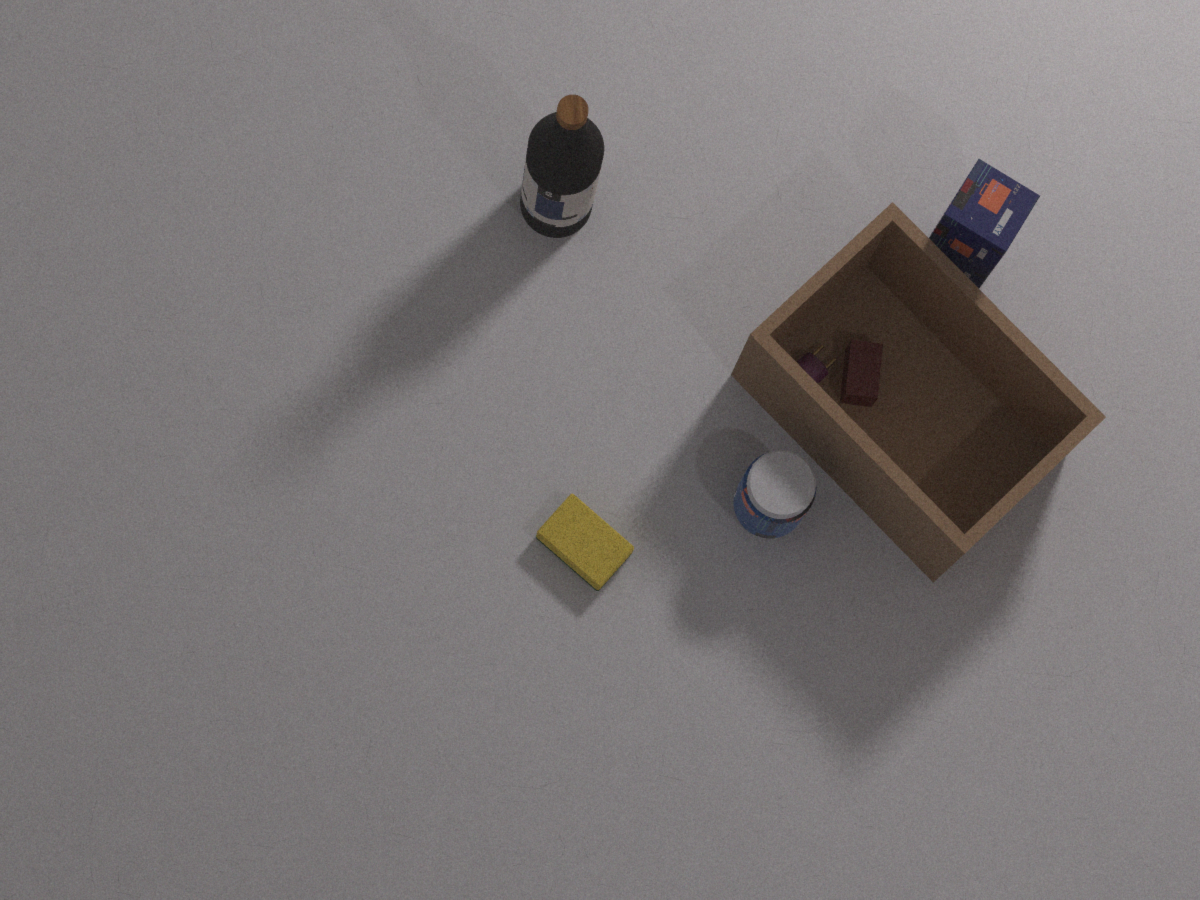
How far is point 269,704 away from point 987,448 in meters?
0.785

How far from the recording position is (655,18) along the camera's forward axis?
3.060 metres

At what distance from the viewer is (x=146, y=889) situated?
2.831 meters

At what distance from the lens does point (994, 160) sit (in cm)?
305.2

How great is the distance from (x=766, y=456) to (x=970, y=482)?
25.0 cm

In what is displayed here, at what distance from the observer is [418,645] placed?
2900 mm

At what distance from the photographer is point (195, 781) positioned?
2856mm

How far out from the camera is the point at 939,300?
2.914 m

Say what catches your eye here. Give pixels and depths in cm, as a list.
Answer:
- jar [775, 494]: 284.6 cm
- bottle [562, 170]: 280.3 cm

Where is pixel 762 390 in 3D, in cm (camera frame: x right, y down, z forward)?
(16.6, -6.1, 293.0)

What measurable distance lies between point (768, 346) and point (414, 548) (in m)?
0.422

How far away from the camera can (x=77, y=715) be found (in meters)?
2.862

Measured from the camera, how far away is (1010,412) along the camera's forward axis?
9.813 ft

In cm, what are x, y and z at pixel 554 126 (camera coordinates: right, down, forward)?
(-4.4, -31.1, 275.8)

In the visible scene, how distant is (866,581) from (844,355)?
23.9 cm
